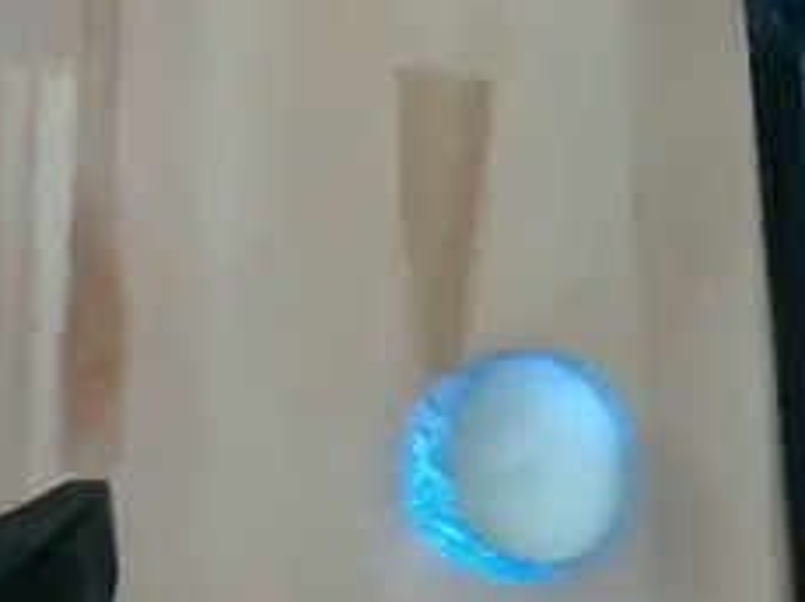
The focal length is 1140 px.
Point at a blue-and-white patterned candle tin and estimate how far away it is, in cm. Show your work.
Position in the image: (519, 432)
Edge pixels: (519, 351), (519, 579)
Size in the image = 579 - 351 = 228 px
Physical size ~ 6.0 cm
Depth = focal length * physical size / size in the image = 1140 * 6.0 / 228 = 30.0 cm
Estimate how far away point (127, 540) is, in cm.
29.3
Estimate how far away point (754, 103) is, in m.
0.399
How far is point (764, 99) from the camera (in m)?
0.401
